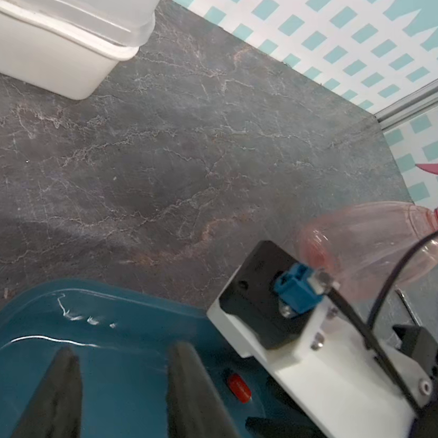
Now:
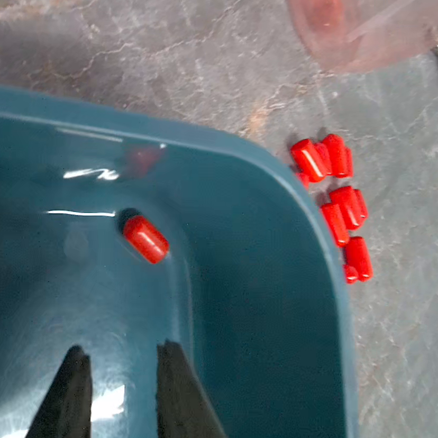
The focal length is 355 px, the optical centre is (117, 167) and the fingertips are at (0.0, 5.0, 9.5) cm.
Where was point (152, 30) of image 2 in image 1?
[232, 268]
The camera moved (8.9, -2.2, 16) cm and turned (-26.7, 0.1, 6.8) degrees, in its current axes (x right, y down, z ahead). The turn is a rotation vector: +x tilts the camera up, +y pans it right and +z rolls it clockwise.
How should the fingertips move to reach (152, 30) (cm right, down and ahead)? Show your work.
Same point in image 1: (232, 268)
Lens distortion: small
With the camera's turn undone = (232, 268) rotated by (26.7, -0.1, -6.8) degrees = (231, 85)
Shift in x = 231 − 152 = 79 px
Pixels from centre = 231 − 117 = 114 px
Depth = (focal length × move right − pixels from centre × move ahead) ÷ shift = (355 × 8.9 − 114 × 16) ÷ 79 = (3159.5 − 1824) ÷ 79 = 1335.5 ÷ 79 = 16.9 cm
Right of the camera ≈ 1.7 cm
Down from the camera ≈ -6.1 cm
From the fingertips = (right, down, depth) − fingertips = (1.7, -6.1, 16.9) − (0.0, 5.0, 9.5) = (1.7, -11.1, 7.4) cm
Between the fingers? no
